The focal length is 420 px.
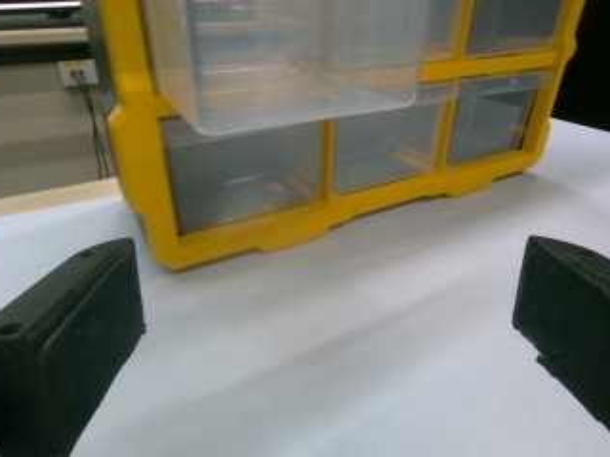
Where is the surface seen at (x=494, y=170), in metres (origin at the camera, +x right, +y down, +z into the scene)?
(0.181, -0.056, 0.403)

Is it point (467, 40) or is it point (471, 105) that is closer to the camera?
point (467, 40)

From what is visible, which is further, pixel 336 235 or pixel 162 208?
pixel 336 235

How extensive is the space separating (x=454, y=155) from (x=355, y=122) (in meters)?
0.123

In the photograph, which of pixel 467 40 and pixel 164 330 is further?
pixel 467 40

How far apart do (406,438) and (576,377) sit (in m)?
0.122

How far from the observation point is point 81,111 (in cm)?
115.9

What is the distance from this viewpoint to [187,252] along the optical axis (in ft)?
0.890

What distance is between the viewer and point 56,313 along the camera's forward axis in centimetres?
6.5

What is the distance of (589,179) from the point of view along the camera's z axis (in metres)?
0.432

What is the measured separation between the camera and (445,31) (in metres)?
0.316

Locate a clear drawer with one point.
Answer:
(283, 65)

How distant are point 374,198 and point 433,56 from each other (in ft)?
0.389

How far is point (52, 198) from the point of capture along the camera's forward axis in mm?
414

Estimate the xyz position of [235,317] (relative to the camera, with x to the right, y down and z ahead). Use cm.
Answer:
(-4.2, 5.3, 24.6)

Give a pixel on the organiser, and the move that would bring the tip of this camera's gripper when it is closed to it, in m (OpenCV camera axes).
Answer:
(340,172), offset (0.023, -0.052, 0.212)

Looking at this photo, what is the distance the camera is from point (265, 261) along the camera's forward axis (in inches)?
11.61

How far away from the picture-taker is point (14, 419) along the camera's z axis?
0.059 meters

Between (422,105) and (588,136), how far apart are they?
34.7 cm
